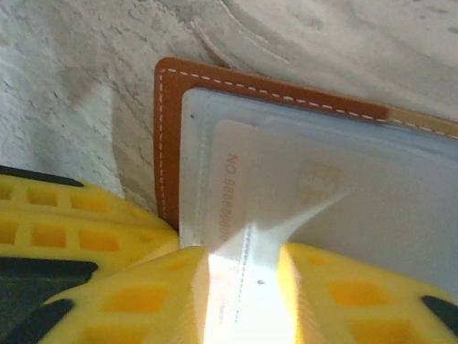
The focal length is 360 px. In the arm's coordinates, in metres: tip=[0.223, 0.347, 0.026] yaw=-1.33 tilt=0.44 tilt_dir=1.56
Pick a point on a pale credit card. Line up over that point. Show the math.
Pale credit card: at (251, 172)
Spot straight below the gripper: (253, 251)
Error right in the image ≈ 0.000 m
Error up in the image ≈ 0.024 m
Image right, in the arm's axes = (cos(yaw), sin(yaw)) = (cos(-1.33), sin(-1.33)) = (0.238, -0.971)
Image up, in the arm's axes = (-sin(yaw), cos(yaw)) = (0.971, 0.238)
Move = error right * image right + error up * image up = 0.000 * (0.238, -0.971) + 0.024 * (0.971, 0.238) = (0.023, 0.006) m
Goal = tip + move = (0.223, 0.347) + (0.023, 0.006) = (0.246, 0.353) m
Length of the move = sqrt(0.023^2 + 0.006^2) = 0.024 m
Already lined up (within 0.02 m)? 0.024 >= 0.02, so no
